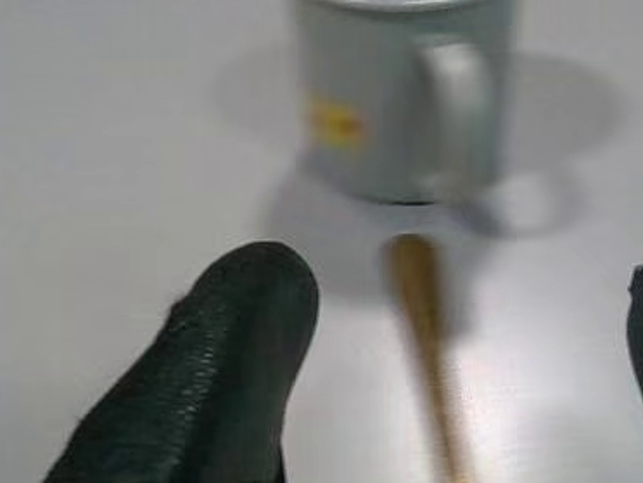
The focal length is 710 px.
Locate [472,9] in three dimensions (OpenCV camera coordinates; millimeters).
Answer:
(44, -67, 200)

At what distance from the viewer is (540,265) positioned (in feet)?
0.752

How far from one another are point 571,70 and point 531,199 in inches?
3.74

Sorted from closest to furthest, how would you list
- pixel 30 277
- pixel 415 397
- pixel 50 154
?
1. pixel 415 397
2. pixel 30 277
3. pixel 50 154

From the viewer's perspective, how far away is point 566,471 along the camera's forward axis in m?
0.179

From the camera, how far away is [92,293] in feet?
0.791

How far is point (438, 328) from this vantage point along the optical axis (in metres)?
0.216

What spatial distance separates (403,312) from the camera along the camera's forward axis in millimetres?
221

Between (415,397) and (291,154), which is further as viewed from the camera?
(291,154)

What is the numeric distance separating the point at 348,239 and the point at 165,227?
6.6cm

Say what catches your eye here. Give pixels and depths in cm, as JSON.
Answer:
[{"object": "gold spoon", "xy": [434, 392], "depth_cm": 20.0}, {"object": "mug", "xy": [405, 45], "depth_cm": 20.2}]

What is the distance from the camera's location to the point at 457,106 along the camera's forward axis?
0.196 metres

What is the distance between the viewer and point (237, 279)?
8.8 centimetres

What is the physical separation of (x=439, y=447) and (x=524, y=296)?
2.34 inches

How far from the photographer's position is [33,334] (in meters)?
0.231

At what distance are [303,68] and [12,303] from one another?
120 millimetres

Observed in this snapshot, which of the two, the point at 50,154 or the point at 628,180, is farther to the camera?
the point at 50,154

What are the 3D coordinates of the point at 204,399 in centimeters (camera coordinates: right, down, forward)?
(-1.0, 1.4, 6.7)
